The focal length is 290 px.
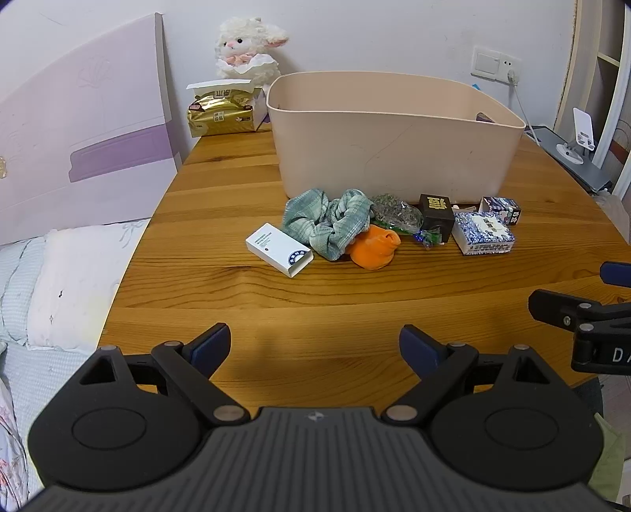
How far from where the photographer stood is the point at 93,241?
0.689 meters

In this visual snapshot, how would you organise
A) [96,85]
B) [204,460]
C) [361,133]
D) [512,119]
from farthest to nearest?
[96,85], [512,119], [361,133], [204,460]

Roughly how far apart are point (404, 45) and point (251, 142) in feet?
1.551

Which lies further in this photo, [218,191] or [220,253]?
[218,191]

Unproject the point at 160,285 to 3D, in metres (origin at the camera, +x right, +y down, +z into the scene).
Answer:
(-0.152, 0.029, 0.261)

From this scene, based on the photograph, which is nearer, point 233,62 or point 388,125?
point 388,125

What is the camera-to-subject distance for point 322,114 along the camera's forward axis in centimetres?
23.5

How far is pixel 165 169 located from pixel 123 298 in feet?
1.698

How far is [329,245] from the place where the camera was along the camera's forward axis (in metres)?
0.258

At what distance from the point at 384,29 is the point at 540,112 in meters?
0.588

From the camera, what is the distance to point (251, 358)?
8.27 inches

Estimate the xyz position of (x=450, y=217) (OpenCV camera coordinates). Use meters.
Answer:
(0.133, -0.039, 0.268)

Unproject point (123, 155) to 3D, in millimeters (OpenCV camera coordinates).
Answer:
(-496, -262, 613)

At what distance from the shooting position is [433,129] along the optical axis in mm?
240

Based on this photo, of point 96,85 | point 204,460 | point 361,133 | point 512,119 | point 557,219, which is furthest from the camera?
point 96,85

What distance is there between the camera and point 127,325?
228 millimetres

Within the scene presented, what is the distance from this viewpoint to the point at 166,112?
579 mm

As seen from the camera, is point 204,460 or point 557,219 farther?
point 557,219

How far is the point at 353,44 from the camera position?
567mm

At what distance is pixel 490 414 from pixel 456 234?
261 mm

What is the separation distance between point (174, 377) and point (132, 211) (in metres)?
0.829

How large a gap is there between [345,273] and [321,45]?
60.0cm

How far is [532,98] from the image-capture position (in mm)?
628
